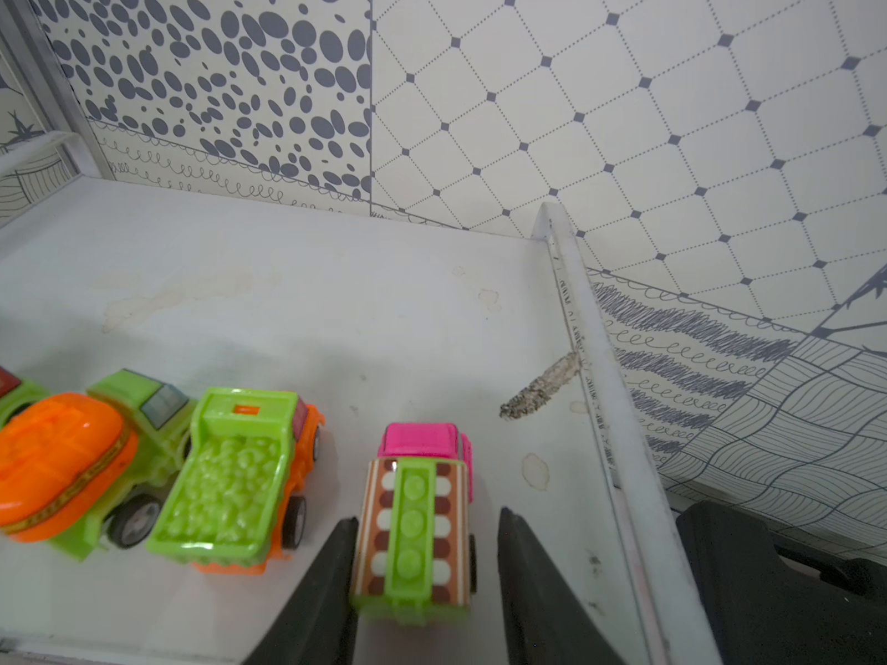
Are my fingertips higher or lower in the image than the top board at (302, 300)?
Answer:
lower
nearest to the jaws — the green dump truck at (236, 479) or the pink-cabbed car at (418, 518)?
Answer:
the pink-cabbed car
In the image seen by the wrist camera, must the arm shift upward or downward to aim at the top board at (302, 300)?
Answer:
up
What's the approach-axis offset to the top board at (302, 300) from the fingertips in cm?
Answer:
about 10.0 centimeters
